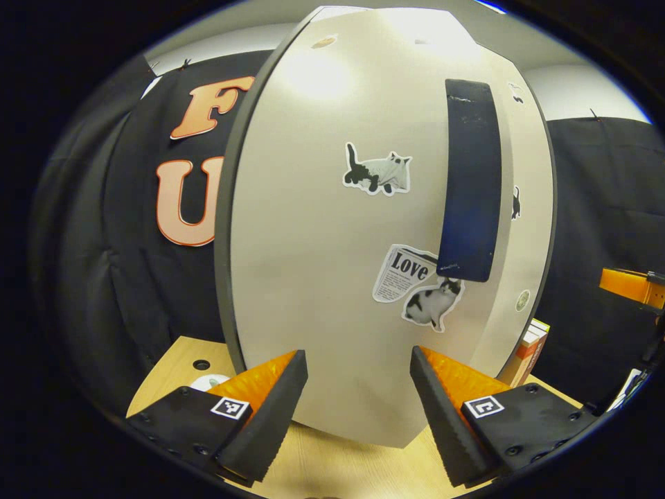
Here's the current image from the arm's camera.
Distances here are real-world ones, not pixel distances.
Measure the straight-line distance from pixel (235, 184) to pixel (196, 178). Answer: 56 cm
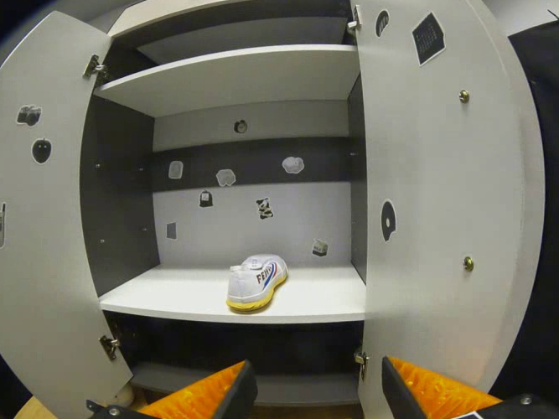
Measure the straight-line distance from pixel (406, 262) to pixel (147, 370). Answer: 57 cm
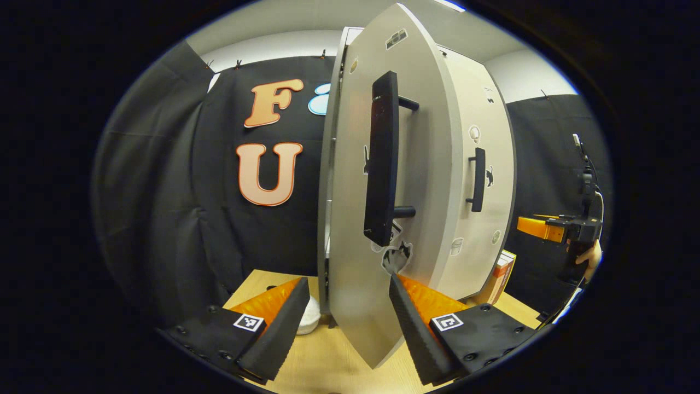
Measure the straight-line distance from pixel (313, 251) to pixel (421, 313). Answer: 78 cm
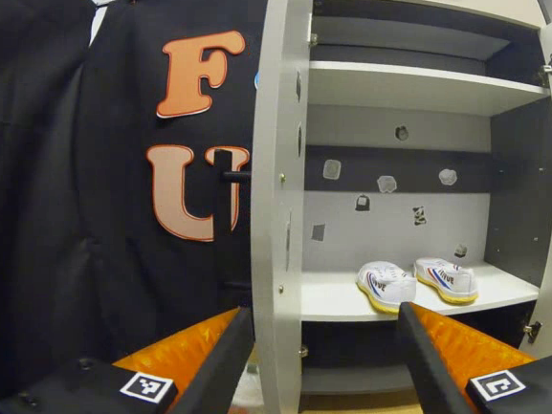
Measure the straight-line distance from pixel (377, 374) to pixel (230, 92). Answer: 91 cm
